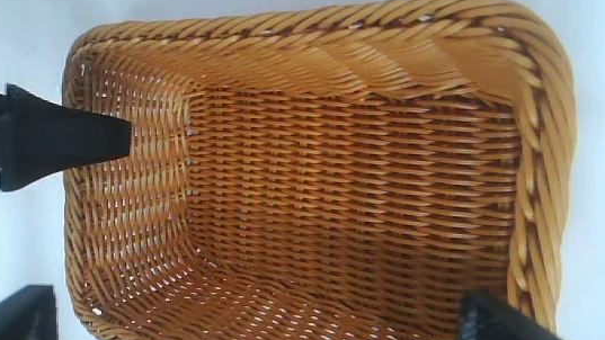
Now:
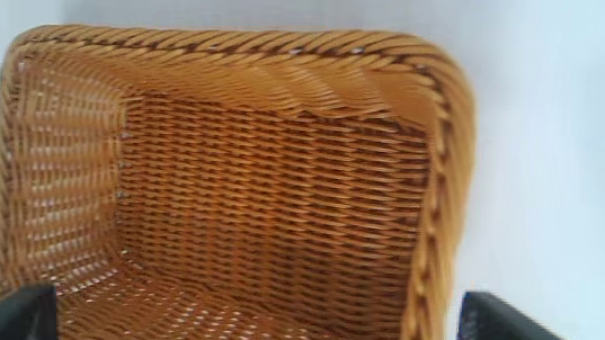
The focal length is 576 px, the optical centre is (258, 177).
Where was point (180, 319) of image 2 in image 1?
[258, 317]
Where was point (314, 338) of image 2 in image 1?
[403, 337]
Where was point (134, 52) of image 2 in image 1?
[189, 43]
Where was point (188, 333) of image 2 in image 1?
[267, 333]
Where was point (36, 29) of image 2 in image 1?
[94, 30]
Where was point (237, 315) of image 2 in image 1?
[317, 314]
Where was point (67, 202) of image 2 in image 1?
[138, 202]
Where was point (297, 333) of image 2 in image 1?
[384, 333]
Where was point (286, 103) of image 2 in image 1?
[352, 85]
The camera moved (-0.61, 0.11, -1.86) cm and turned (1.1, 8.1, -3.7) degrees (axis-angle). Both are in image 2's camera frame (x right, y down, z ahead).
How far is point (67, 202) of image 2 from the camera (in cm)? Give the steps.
In image 1: (138, 202)
Lens distortion: small
Corrected for the turn = (138, 202) rotated by (-1.1, -8.1, 3.7) degrees = (48, 204)
Shift in x = 48 - 67 = -19 px
Pixels from centre = 48 - 258 = -210 px
Depth = (focal length × move right - pixels from centre × move ahead) / shift = (576 × (-0.61) - (-210) × (-1.86)) / (-19) = (-351.36 - 390.6) / (-19) = -741.96 / (-19) = 39.1 cm
